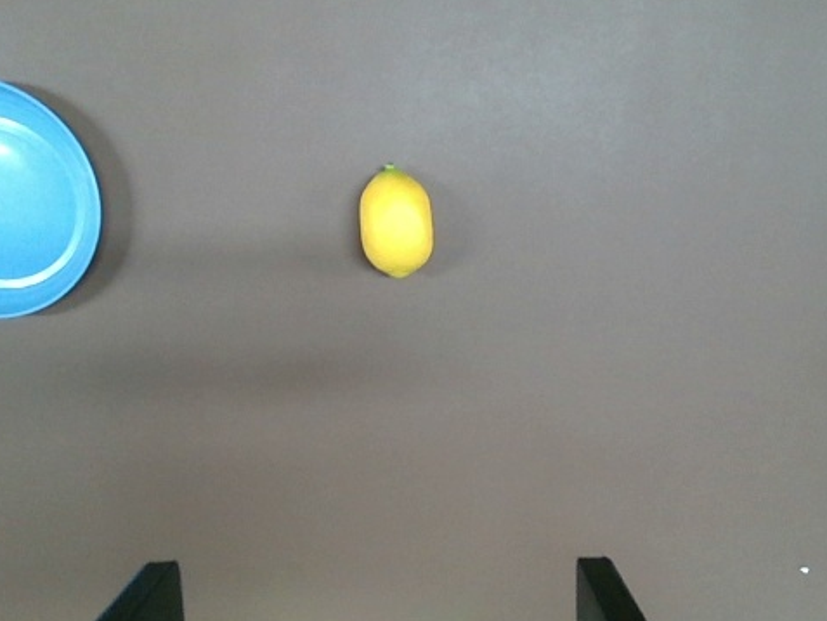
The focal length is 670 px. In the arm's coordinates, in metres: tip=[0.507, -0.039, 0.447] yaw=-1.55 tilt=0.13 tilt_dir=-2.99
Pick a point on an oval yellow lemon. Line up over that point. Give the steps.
Oval yellow lemon: pixel (396, 215)
Where the gripper would land: (399, 277)
Error right in the picture ≈ -0.001 m
Error up in the picture ≈ 0.054 m
Picture right, in the arm's axes = (cos(yaw), sin(yaw)) = (cos(-1.55), sin(-1.55)) = (0.021, -1.000)
Picture up, in the arm's axes = (-sin(yaw), cos(yaw)) = (1.000, 0.021)
Move = error right × picture right + error up × picture up = -0.001 × (0.021, -1.000) + 0.054 × (1.000, 0.021) = (0.054, 0.002) m
Goal = tip + move = (0.507, -0.039) + (0.054, 0.002) = (0.561, -0.037) m
Distance to move = √(0.054² + 0.002²) = 0.054 m
Lined up already (within 0.02 m)? 0.054 ≥ 0.02, so no
